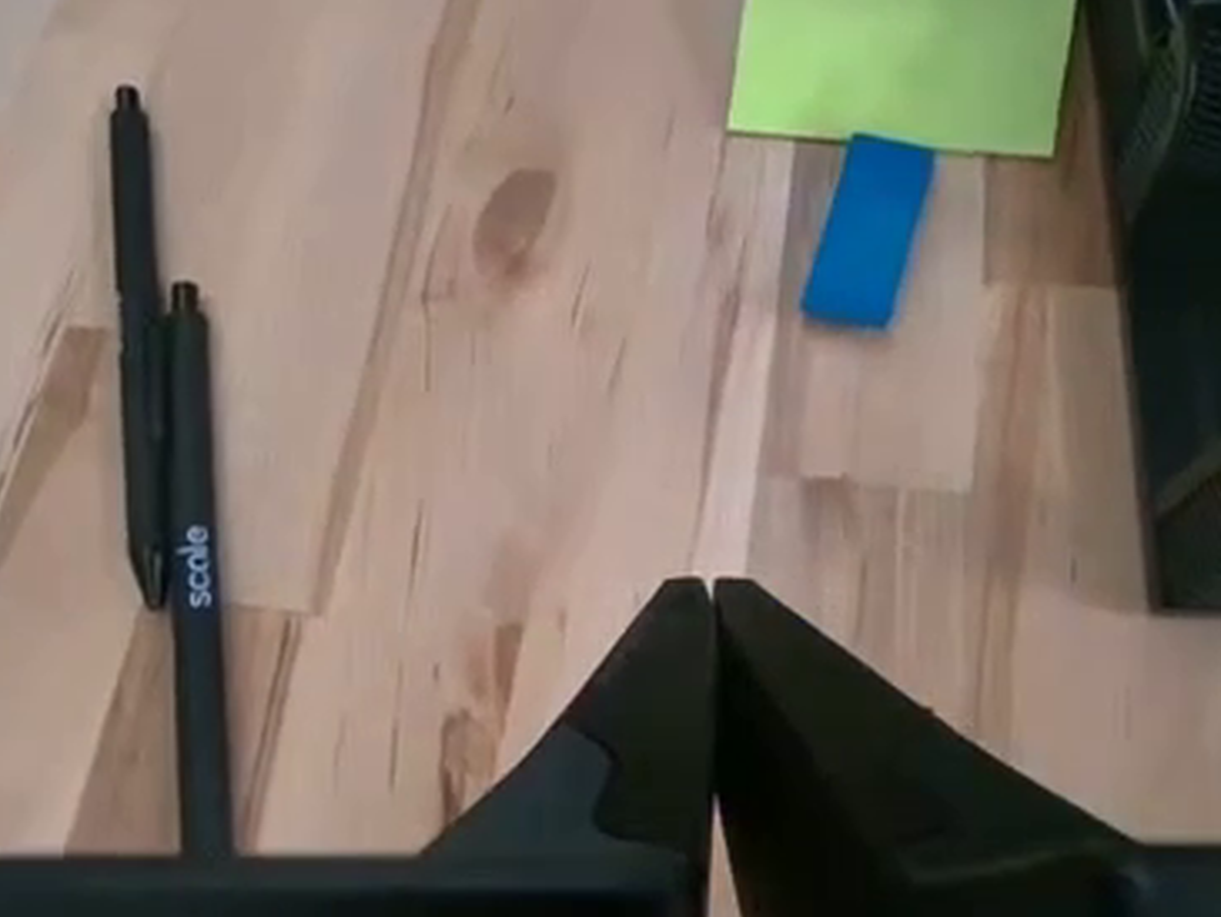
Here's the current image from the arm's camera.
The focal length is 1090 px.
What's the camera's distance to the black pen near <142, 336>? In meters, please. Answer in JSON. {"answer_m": 0.258}
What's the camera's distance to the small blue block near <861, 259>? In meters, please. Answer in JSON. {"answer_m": 0.237}
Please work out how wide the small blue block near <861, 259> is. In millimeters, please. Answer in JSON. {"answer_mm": 19}
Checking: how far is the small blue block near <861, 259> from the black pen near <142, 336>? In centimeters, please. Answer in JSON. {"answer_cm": 16.8}
